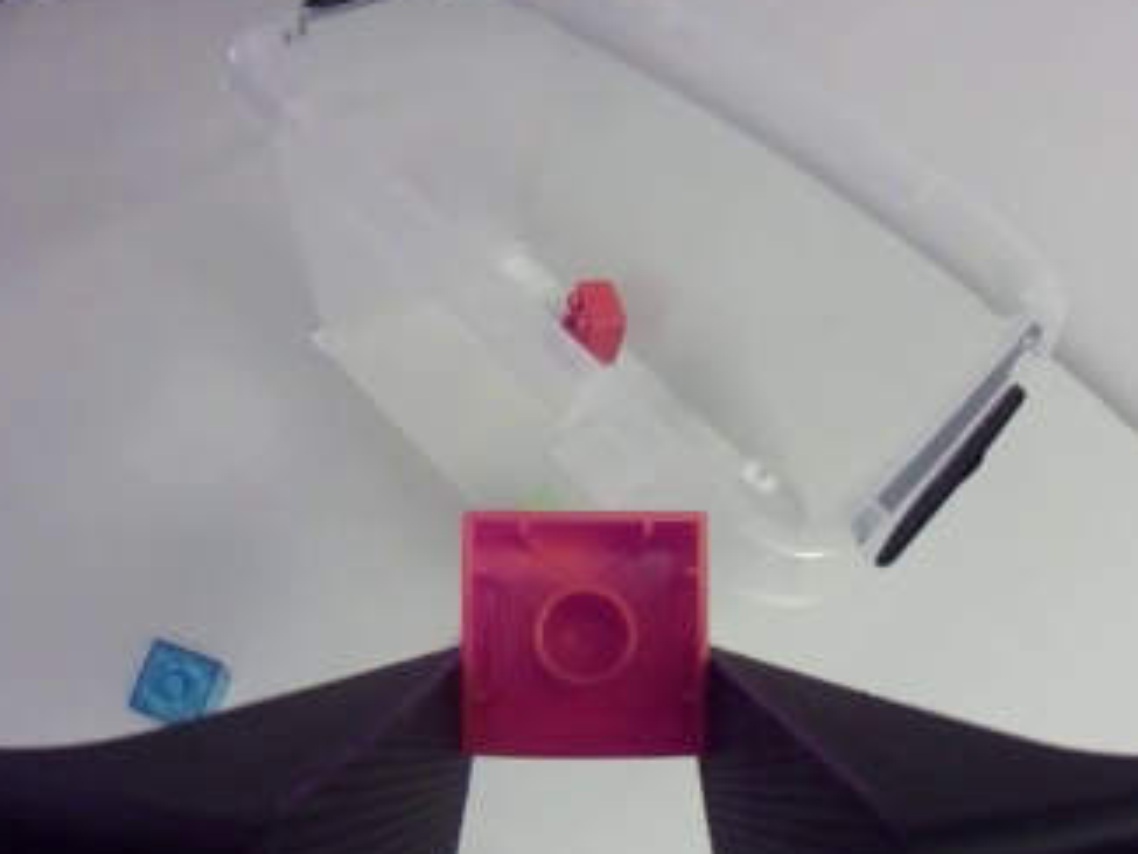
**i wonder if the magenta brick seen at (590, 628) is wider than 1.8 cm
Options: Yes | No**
Yes

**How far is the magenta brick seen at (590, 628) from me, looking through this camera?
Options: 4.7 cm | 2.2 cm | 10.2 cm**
10.2 cm

